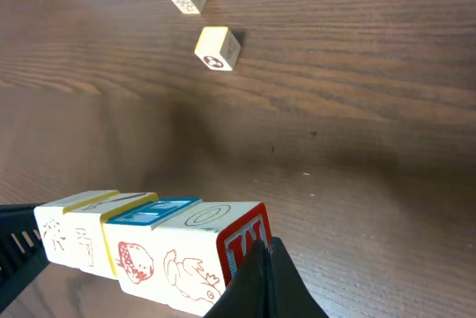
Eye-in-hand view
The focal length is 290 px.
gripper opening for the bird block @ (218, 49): 1.6 in
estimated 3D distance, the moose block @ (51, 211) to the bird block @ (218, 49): 8.0 in
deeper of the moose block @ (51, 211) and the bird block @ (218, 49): the bird block
